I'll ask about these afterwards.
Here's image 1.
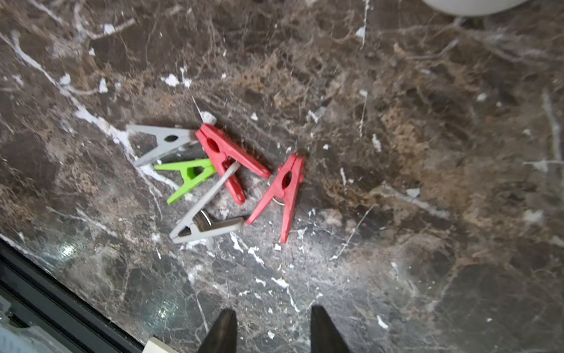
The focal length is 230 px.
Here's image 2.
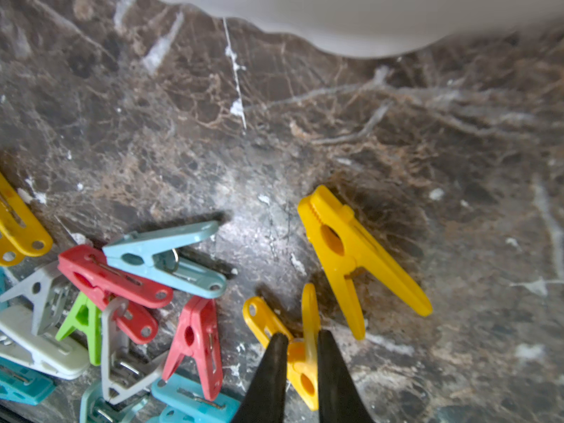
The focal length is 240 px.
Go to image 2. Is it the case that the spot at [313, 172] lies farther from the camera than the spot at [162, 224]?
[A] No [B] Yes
A
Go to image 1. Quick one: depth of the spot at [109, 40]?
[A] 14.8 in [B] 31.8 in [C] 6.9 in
C
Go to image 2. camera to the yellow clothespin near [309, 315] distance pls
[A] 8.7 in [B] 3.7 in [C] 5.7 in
B
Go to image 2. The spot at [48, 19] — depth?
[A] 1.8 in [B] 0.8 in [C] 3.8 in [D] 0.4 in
C
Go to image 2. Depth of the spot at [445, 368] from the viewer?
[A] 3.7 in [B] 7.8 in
A
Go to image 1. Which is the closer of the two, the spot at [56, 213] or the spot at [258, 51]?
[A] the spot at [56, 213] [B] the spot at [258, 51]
B
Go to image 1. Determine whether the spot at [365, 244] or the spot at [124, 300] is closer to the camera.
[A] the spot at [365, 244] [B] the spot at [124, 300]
A
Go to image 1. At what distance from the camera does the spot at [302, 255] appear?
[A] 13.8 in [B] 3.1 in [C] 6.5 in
C
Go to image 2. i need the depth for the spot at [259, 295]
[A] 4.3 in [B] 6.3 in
A
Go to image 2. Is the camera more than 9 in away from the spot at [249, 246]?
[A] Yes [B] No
B
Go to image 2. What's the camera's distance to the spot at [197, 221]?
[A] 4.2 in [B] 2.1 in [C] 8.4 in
A
